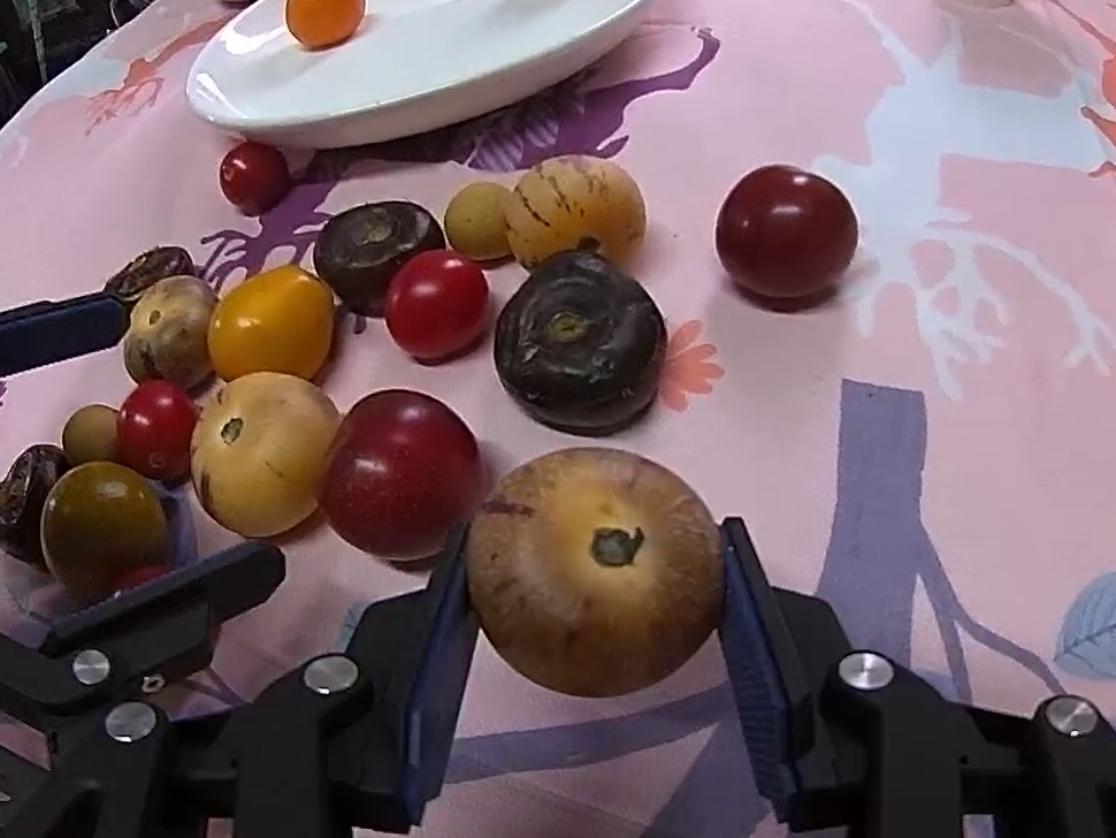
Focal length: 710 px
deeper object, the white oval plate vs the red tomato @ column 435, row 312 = white oval plate
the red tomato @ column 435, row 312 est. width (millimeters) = 31
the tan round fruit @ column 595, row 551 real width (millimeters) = 39
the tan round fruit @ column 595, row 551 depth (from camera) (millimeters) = 100
